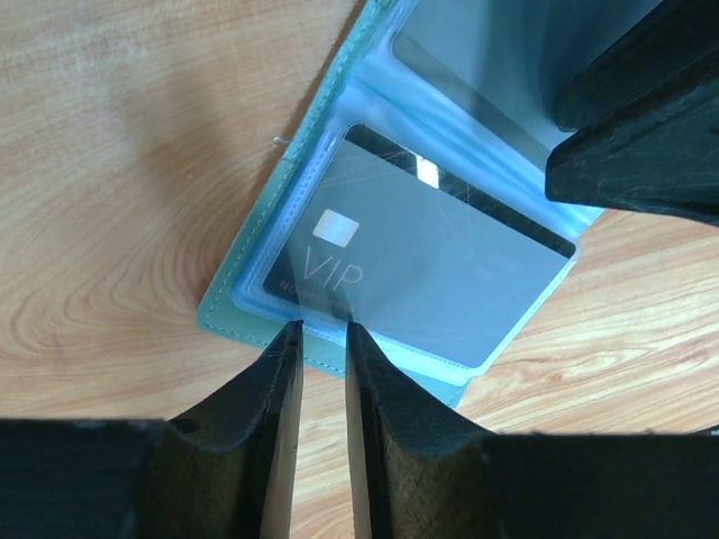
The depth of the spot at <20, 400> is 14.3 cm.
For the spot at <598, 210> versus the spot at <65, 53>, closer to the camera is the spot at <65, 53>.
The camera sees the spot at <635, 478> at a depth of 3.2 cm.
In this image, the depth of the spot at <681, 413> is roughly 24.7 cm.
The spot at <326, 131> appears at a camera distance of 12.6 cm.
Measured from the camera, the spot at <593, 264> is 18.3 cm away.
